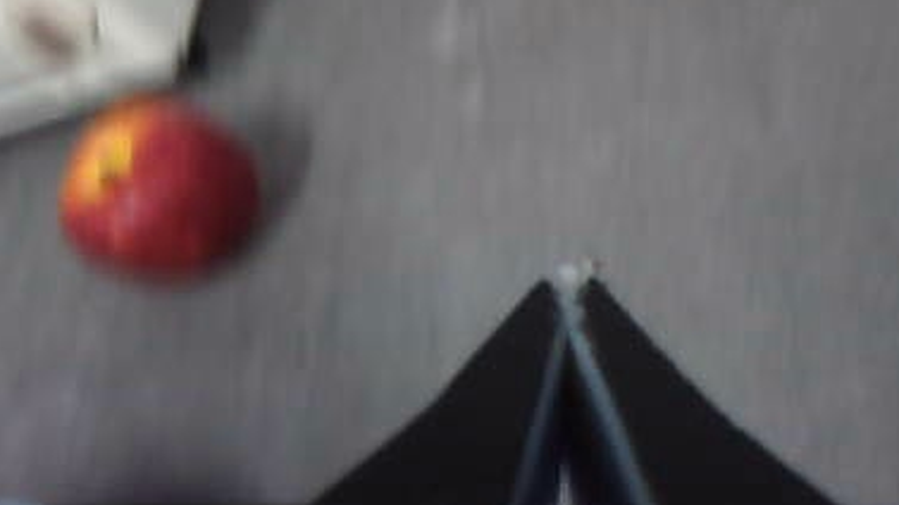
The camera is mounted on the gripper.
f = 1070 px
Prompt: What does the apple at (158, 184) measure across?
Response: 8.0 centimeters

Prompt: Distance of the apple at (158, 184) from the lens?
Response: 42.1 centimeters

